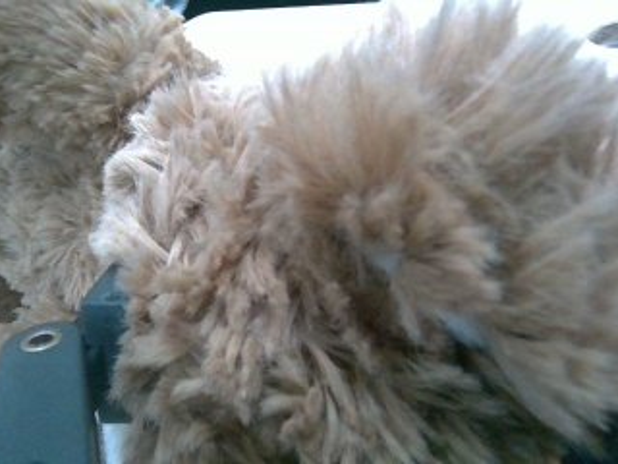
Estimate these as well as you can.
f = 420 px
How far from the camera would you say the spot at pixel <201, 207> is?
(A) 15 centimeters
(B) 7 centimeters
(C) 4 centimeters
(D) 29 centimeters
(B)
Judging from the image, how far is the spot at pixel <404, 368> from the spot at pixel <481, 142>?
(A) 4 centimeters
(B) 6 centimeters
(A)
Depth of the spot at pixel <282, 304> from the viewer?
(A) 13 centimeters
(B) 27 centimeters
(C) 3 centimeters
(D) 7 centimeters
(D)
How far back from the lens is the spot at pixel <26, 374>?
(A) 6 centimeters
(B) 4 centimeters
(A)
